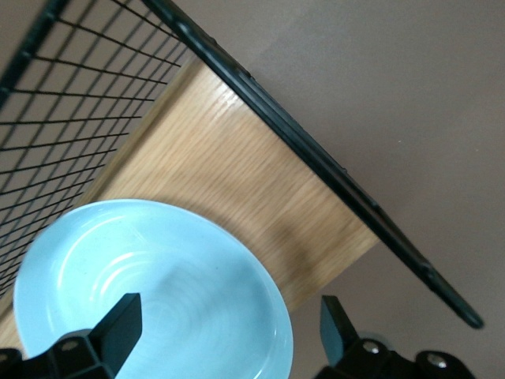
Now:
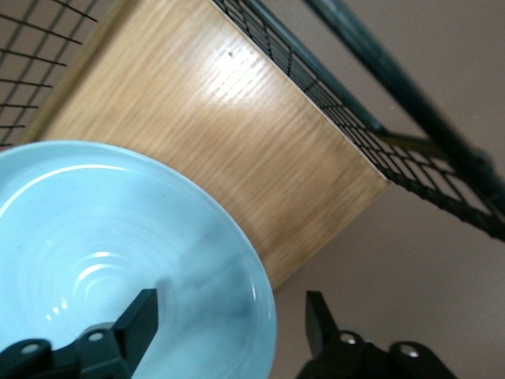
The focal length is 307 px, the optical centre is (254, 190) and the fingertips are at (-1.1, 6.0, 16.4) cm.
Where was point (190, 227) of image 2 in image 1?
[223, 262]
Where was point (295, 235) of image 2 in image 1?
[309, 271]
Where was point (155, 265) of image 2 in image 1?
[195, 293]
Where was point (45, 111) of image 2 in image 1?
[110, 168]
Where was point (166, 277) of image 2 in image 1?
[203, 303]
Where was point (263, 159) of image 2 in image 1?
[284, 210]
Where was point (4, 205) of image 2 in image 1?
[77, 243]
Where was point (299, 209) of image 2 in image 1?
[312, 250]
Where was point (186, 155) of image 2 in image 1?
[221, 205]
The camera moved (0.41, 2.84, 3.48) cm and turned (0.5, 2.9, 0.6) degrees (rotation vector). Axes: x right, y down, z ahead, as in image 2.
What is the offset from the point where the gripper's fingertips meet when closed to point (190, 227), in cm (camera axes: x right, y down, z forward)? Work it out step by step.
Same point in image 1: (223, 262)
Lens distortion: small
With the camera's turn undone = (223, 262) rotated by (-0.5, -2.9, -0.6) degrees = (208, 266)
Disparity in y = 266 - 227 = 39 px
Pixels from centre = 266 - 190 = 76 px
Depth = (focal length * move down - pixels from centre * move ahead) / disparity = (307 * 2.84 - 76 * 3.48) / 39 = (871.88 - 264.48) / 39 = 607.4 / 39 = 15.6 cm
Right of the camera = (x - centre x) * depth / focal length = (190 - 254) * 15.6 / 307 = -3.3 cm
Down from the camera = (y - centre y) * depth / focal length = (227 - 190) * 15.6 / 307 = 1.9 cm
From the fingertips = (right, down, depth) - fingertips = (-3.3, 1.9, 15.6) - (-1.1, 6.0, 16.4) = (-2.2, -4.1, -0.8) cm
Is that point where the fingertips would close? no
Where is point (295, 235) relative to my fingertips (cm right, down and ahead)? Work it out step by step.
Same point in image 1: (309, 271)
Lens distortion: small
With the camera's turn undone = (309, 271) rotated by (-0.5, -2.9, -0.6) degrees = (294, 273)
Disparity in y = 273 - 235 = 38 px
Pixels from centre = 273 - 190 = 83 px
Depth = (focal length * move down - pixels from centre * move ahead) / disparity = (307 * 2.84 - 83 * 3.48) / 38 = (871.88 - 288.84) / 38 = 583.04 / 38 = 15.3 cm
Right of the camera = (x - centre x) * depth / focal length = (295 - 254) * 15.3 / 307 = 2.0 cm
Down from the camera = (y - centre y) * depth / focal length = (235 - 190) * 15.3 / 307 = 2.2 cm
From the fingertips = (right, down, depth) - fingertips = (2.0, 2.2, 15.3) - (-1.1, 6.0, 16.4) = (3.1, -3.8, -1.1) cm
Is that point where the fingertips would close? no
